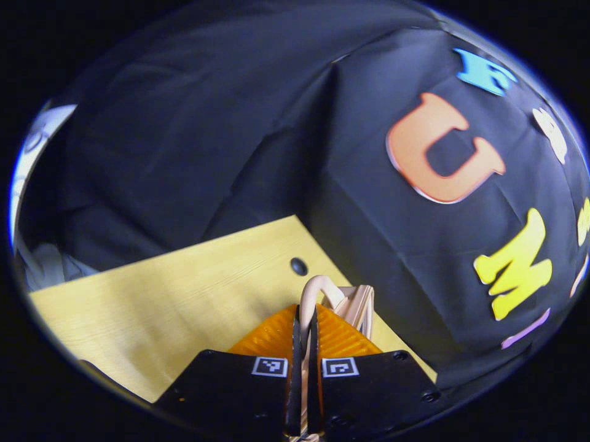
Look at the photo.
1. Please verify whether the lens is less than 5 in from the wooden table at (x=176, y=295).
no
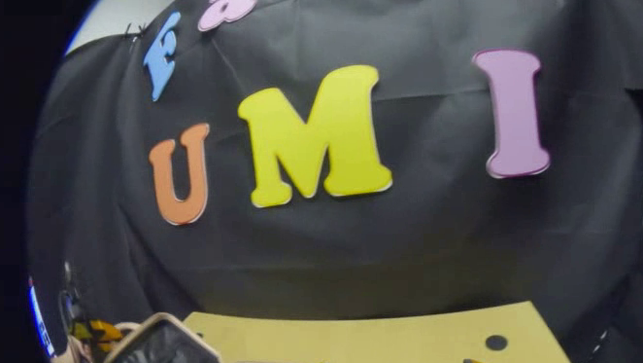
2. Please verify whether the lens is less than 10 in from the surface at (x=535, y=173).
no
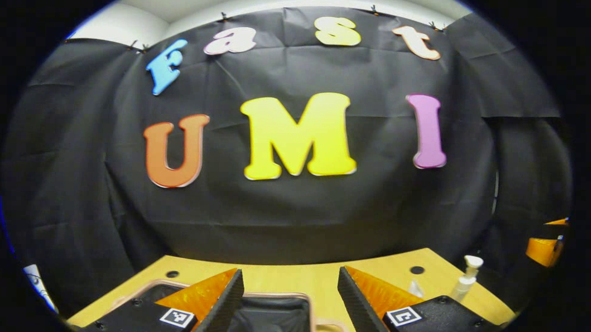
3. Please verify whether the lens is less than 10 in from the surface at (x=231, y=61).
no
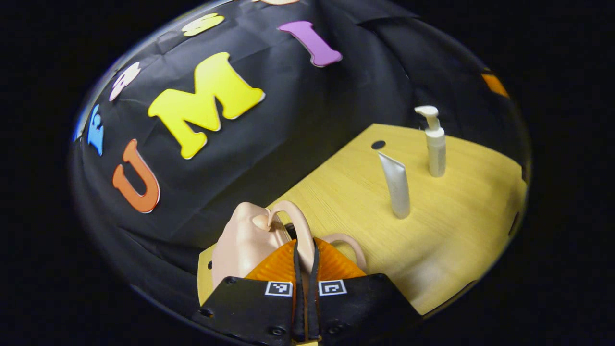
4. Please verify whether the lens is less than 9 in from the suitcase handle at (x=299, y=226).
yes
